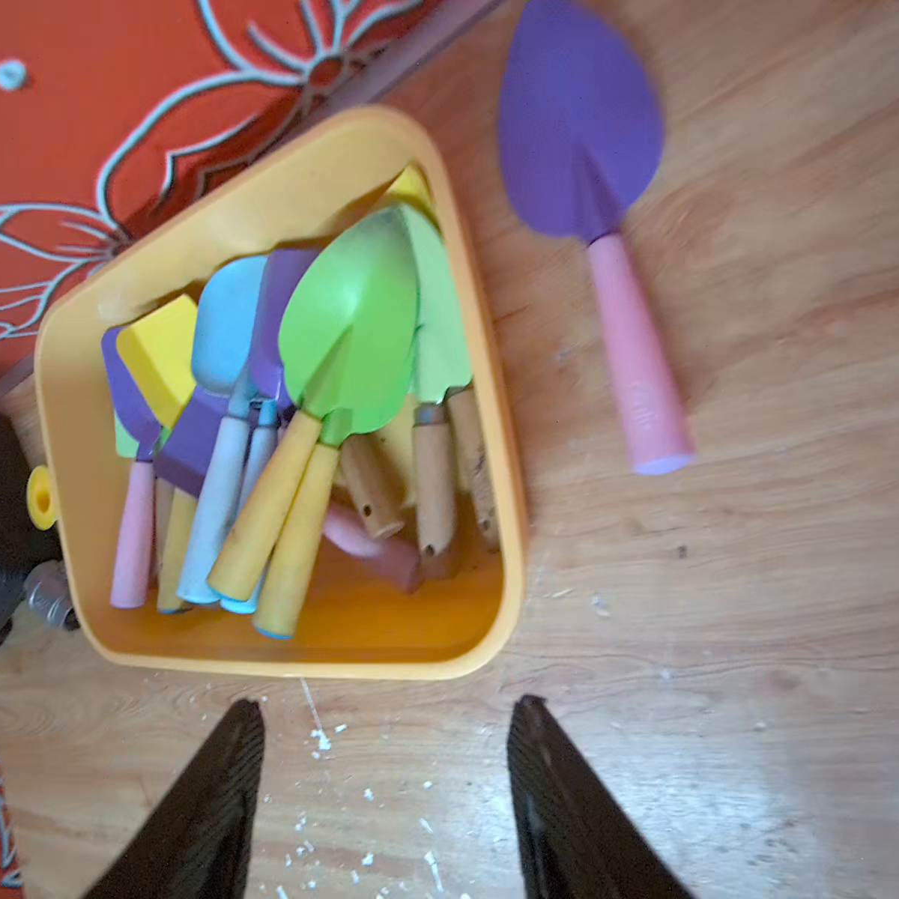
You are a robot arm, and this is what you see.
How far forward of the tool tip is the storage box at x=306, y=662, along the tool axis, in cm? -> 12.9 cm
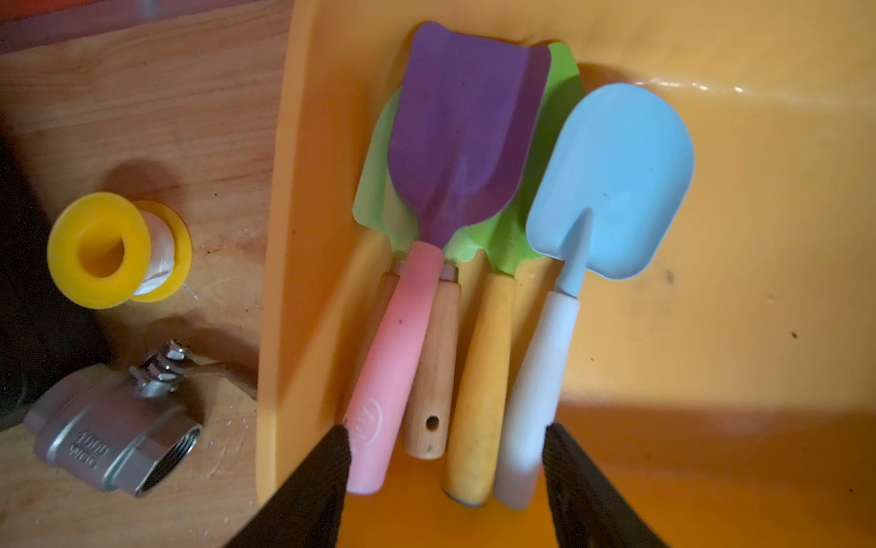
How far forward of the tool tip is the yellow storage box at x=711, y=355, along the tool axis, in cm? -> 7.0 cm
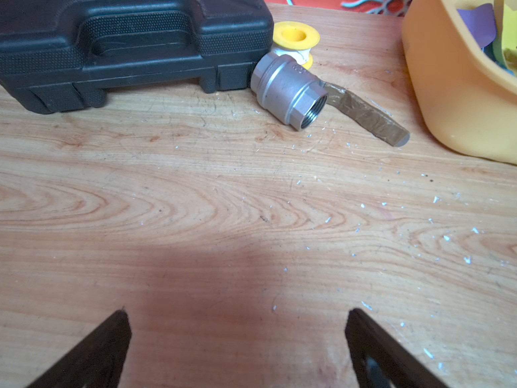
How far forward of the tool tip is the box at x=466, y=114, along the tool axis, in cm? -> 12.2 cm
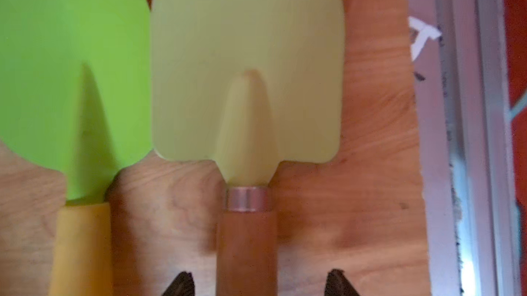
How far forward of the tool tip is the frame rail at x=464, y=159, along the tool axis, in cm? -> 6.2 cm
